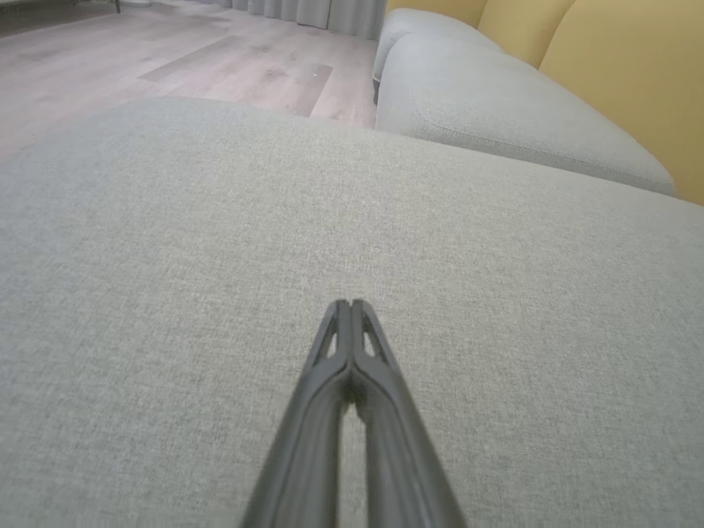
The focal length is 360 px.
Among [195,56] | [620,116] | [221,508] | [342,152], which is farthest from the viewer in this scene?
[195,56]

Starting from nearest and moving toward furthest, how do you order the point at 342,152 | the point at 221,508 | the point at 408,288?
the point at 221,508 → the point at 408,288 → the point at 342,152

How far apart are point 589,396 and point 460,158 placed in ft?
0.937

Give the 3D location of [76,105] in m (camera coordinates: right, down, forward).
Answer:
(-0.938, -0.543, 1.198)

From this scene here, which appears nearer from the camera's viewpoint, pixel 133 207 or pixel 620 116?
pixel 133 207

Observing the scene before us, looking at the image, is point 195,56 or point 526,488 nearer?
point 526,488

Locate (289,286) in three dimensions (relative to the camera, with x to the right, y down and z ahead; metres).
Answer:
(-0.036, 0.013, 0.206)

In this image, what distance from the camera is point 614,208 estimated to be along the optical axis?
0.360 metres

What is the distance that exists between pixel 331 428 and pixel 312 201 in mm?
221

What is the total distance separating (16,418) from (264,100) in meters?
1.626

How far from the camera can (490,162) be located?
408 mm

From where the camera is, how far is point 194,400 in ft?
0.505

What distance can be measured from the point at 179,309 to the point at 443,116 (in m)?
0.616

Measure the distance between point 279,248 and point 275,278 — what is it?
2.6 centimetres

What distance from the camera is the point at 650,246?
0.313 meters

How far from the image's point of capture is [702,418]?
0.190 metres

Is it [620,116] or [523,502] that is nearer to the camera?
[523,502]

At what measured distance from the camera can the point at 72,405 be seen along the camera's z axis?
0.144 metres

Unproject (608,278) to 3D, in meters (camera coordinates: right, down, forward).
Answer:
(0.190, 0.011, 0.263)

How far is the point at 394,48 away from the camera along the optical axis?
1434mm

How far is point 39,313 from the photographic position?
0.170 meters

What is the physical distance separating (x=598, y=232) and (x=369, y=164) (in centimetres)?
21.2

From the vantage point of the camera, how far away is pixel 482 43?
158.0cm
